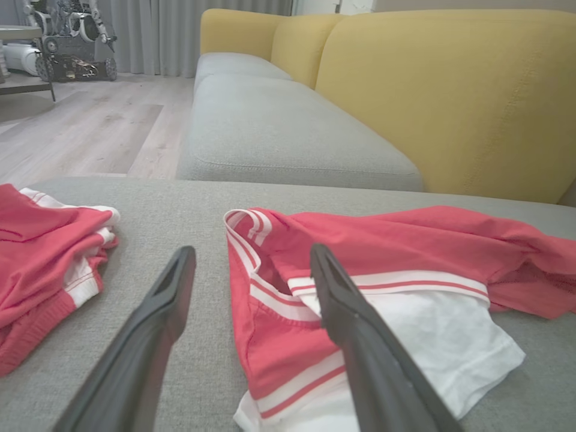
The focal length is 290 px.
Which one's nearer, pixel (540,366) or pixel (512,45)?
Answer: Pixel (540,366)
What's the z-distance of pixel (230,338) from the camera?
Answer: 20.5 centimetres
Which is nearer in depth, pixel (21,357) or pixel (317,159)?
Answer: Pixel (21,357)
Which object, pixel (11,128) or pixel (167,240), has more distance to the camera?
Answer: Pixel (11,128)
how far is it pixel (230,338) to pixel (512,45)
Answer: 74.2 centimetres
